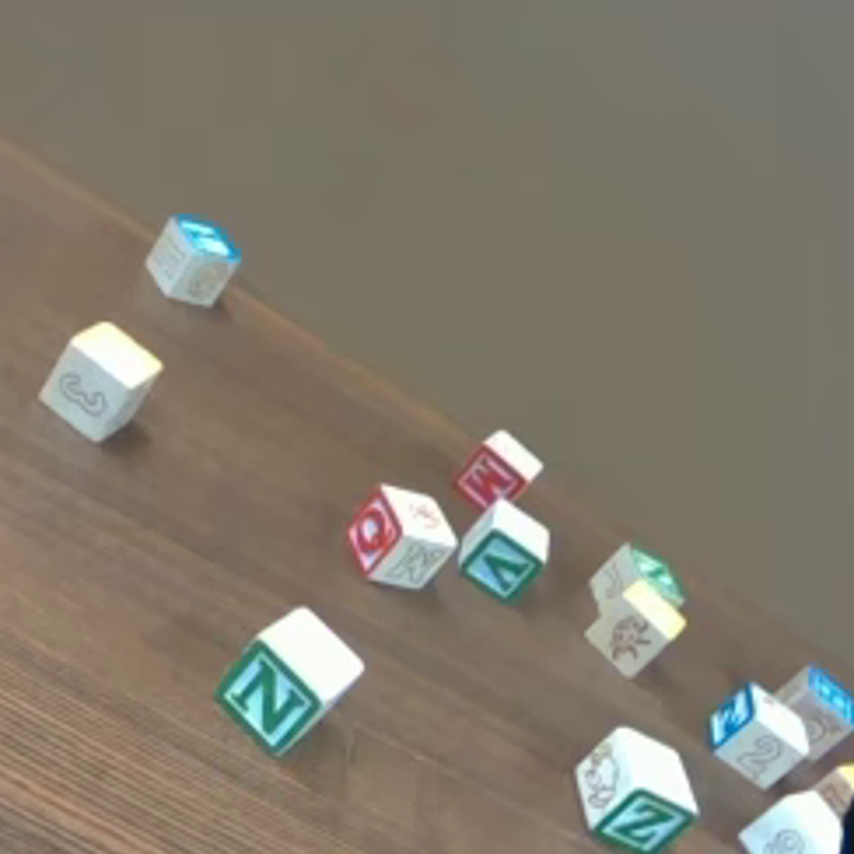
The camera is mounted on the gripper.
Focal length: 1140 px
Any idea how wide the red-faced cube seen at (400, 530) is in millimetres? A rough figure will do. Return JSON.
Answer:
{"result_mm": 39}
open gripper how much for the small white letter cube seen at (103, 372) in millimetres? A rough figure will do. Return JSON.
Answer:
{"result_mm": 34}
